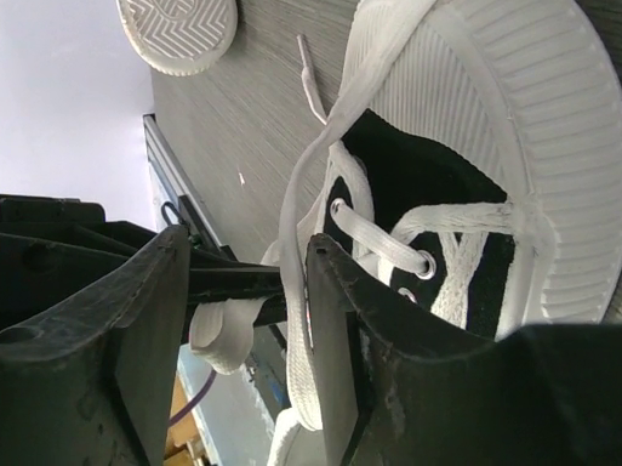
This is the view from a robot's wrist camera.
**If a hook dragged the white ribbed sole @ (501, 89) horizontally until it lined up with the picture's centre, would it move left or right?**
Left.

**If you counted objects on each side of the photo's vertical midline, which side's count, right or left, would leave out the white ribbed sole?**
Left.

